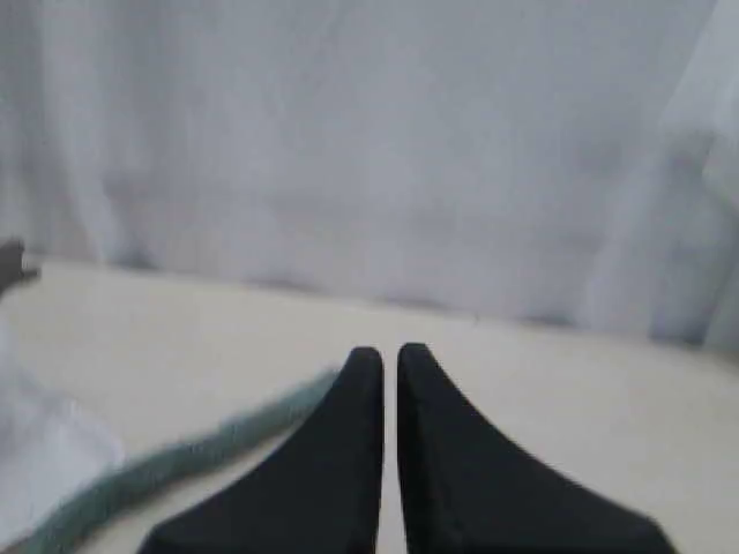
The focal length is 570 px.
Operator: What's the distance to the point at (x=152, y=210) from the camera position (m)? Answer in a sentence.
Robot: The camera is separated from the point at (x=152, y=210) by 0.725 m.
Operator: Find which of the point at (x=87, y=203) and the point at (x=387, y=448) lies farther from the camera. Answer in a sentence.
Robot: Of the point at (x=87, y=203) and the point at (x=387, y=448), the one sitting further away is the point at (x=87, y=203).
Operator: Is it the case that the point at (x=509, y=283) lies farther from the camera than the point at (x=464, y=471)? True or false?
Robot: True
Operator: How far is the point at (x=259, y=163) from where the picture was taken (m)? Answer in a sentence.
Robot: In camera coordinates, the point at (x=259, y=163) has a depth of 0.683 m.
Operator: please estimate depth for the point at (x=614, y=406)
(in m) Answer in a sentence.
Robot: From where the picture was taken, the point at (x=614, y=406) is about 0.609 m away.
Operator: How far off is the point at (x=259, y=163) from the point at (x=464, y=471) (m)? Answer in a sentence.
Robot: The point at (x=464, y=471) and the point at (x=259, y=163) are 0.644 m apart.
